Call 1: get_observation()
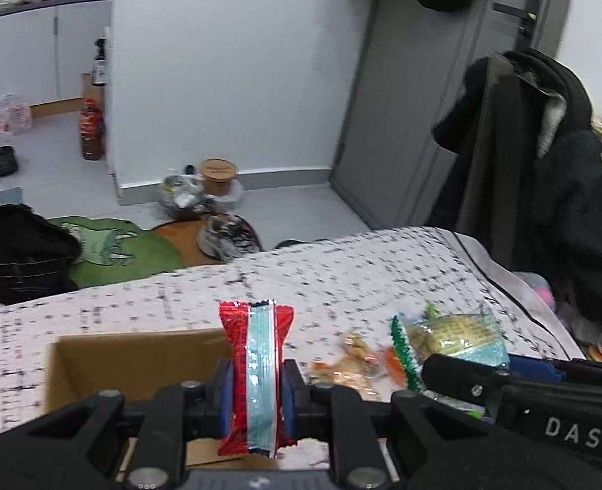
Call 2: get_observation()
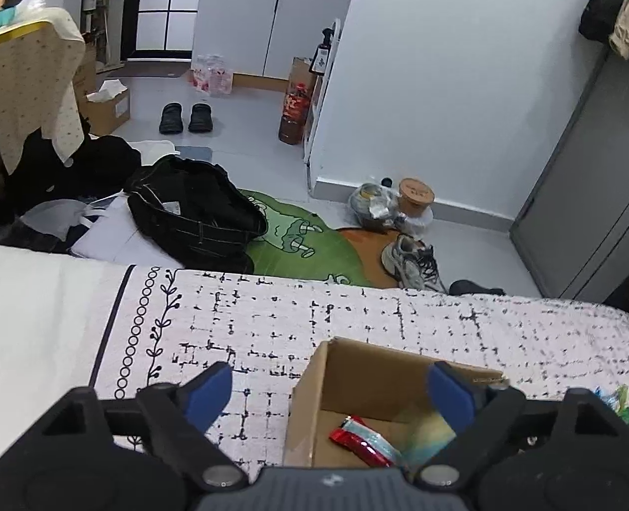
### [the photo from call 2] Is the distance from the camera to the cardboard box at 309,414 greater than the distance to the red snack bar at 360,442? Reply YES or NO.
NO

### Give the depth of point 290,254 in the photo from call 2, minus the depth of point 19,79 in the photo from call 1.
-0.500 m

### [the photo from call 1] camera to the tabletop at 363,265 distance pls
0.521 m

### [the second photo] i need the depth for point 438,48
1.064 m

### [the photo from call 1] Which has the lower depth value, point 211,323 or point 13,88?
point 211,323

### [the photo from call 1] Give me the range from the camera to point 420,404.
0.088 m

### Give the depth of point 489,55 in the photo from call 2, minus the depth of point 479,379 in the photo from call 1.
0.916 m

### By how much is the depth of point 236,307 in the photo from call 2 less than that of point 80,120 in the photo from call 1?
1.018 m

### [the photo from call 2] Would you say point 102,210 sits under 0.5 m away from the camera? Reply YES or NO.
NO

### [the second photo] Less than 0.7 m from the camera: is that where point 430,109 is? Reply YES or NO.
NO

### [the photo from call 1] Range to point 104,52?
1.188 m

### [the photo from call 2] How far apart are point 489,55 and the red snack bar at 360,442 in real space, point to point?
1.294 m

